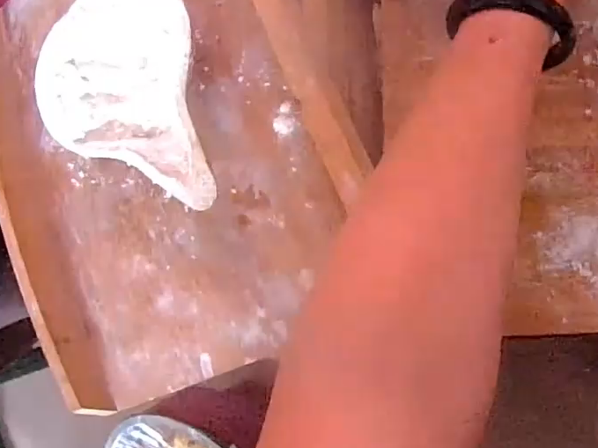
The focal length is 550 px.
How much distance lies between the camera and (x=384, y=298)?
199mm

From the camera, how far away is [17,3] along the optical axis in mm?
446

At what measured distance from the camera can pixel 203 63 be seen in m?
0.373

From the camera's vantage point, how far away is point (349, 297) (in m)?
0.200

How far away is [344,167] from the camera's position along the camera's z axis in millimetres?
300

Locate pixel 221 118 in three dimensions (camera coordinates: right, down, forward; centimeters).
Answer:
(-5.5, -7.1, 37.2)

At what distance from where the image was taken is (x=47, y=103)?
1.131 ft

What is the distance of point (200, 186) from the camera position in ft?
1.108

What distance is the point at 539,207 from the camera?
0.380 m

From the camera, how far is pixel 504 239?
216 mm
